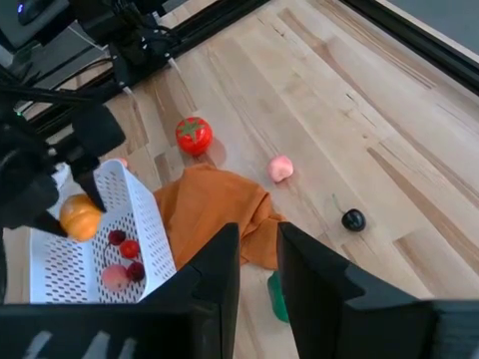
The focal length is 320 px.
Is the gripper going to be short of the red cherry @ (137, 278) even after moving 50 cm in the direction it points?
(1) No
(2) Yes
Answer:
(1) No
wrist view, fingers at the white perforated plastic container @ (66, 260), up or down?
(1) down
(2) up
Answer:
(1) down
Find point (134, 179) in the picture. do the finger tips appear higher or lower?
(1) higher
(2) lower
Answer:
(2) lower
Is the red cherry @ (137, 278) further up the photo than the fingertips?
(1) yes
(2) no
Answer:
(2) no
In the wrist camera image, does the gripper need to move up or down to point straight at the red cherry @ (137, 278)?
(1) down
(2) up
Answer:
(1) down
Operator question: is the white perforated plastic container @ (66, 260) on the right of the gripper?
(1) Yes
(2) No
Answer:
(2) No
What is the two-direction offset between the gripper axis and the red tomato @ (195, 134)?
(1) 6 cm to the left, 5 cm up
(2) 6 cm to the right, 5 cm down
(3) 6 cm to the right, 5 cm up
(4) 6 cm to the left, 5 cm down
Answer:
(4) 6 cm to the left, 5 cm down
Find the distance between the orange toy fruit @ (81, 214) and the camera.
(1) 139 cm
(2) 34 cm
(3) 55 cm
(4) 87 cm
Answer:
(2) 34 cm
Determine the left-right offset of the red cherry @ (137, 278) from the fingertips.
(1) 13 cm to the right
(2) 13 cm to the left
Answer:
(2) 13 cm to the left
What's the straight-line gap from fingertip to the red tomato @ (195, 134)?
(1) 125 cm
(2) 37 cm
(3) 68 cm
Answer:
(2) 37 cm
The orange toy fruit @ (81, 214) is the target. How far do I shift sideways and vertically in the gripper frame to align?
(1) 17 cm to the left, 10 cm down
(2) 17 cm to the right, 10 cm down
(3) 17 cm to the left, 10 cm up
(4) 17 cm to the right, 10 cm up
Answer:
(1) 17 cm to the left, 10 cm down
